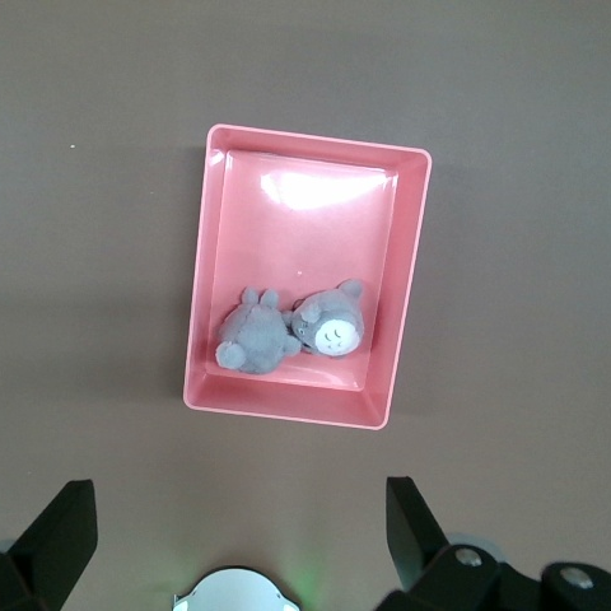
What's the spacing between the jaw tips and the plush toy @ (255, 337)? About 432 mm
